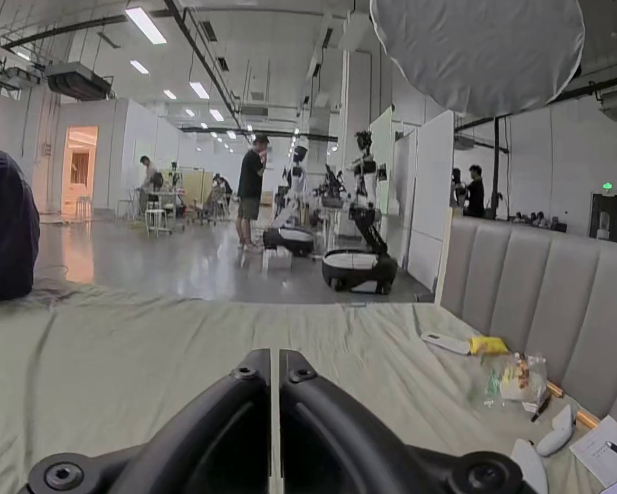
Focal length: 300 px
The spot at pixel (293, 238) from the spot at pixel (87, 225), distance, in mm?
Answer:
4302 mm
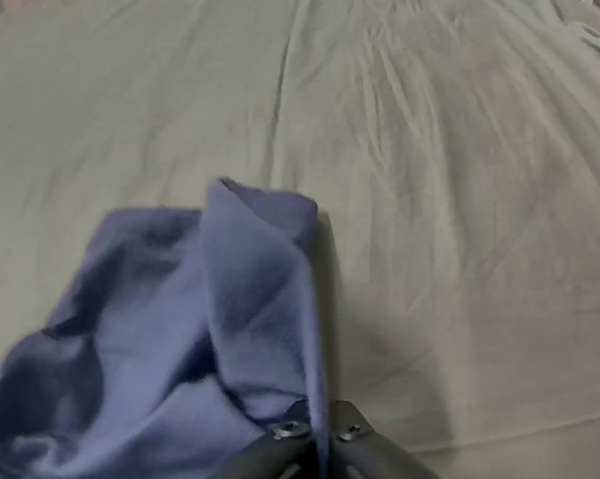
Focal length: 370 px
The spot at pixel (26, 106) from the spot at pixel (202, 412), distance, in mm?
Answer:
337 mm
